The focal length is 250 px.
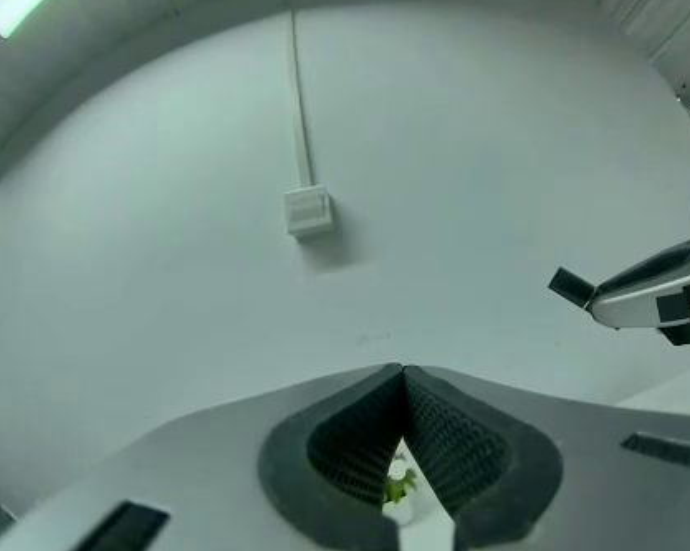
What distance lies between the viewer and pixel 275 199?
536mm

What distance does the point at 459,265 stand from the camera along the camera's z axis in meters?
0.469

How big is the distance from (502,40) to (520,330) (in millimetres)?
952

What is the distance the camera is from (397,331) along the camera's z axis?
1.550 ft

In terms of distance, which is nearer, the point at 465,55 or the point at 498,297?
the point at 498,297

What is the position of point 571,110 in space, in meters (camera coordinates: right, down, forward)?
(0.679, -0.506, 0.467)

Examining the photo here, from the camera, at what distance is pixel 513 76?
503mm

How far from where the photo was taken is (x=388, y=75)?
1.788ft

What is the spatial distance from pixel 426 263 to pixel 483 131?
379mm

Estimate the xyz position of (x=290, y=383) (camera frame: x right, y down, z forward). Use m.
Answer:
(-0.111, 0.211, 0.489)

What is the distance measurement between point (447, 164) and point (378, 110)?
225 millimetres

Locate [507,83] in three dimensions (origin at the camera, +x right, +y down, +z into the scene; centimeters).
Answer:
(45.3, -56.3, 50.3)

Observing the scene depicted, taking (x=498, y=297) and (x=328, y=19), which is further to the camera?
(x=328, y=19)

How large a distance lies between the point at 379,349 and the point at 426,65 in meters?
0.756

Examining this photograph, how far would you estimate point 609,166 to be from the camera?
0.433 m

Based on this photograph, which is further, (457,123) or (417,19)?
(417,19)

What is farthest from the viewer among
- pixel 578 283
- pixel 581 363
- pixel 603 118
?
pixel 603 118

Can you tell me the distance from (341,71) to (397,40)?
23.1 centimetres

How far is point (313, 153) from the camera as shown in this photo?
0.537 meters

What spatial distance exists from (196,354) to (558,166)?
38.50 inches

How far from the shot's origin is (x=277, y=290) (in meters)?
0.513

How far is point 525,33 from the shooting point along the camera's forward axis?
20.56 inches

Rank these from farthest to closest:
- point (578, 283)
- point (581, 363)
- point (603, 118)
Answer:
1. point (603, 118)
2. point (581, 363)
3. point (578, 283)
